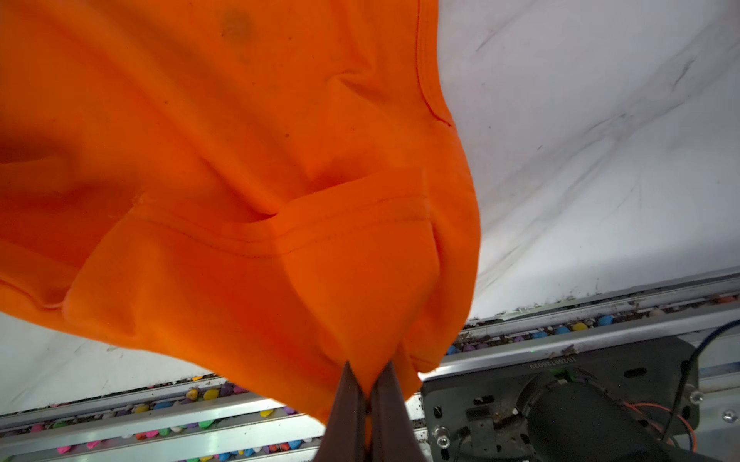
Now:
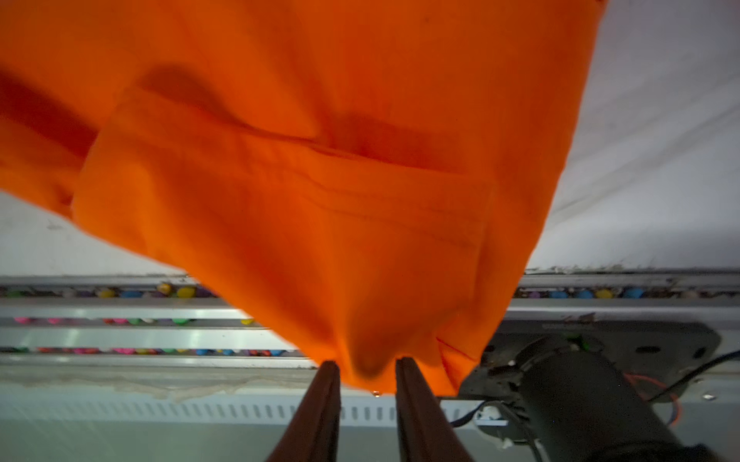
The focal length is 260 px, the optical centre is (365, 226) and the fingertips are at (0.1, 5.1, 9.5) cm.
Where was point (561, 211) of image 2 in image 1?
[503, 261]
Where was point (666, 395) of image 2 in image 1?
[677, 420]
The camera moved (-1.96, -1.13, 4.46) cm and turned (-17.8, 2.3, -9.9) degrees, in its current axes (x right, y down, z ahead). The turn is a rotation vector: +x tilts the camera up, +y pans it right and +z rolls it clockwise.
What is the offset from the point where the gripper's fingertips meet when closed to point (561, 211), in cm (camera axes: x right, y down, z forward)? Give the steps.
Match in image 1: (503, 261)
Lens distortion: small
Without the rotation = (503, 261) rotated by (17.8, -2.3, 9.9) degrees = (488, 202)
Parallax in x = 488 - 561 = -73 px
Pixels from centre = 488 - 365 = 123 px
Depth = (focal length · move right - pixels from centre · move ahead) / parallax = (260 · (-1.96) - 123 · 4.46) / (-73) = (-509.6 - 548.58) / (-73) = -1058.18 / (-73) = 14.5 cm
Right of the camera = (x - centre x) · depth / focal length = (561 - 365) · 14.5 / 260 = 10.9 cm
Down from the camera = (y - centre y) · depth / focal length = (211 - 226) · 14.5 / 260 = -0.8 cm
From the fingertips = (right, down, depth) - fingertips = (10.9, -0.8, 14.5) - (0.1, 5.1, 9.5) = (10.8, -5.9, 5.0) cm
Would the fingertips close on that exact spot? no
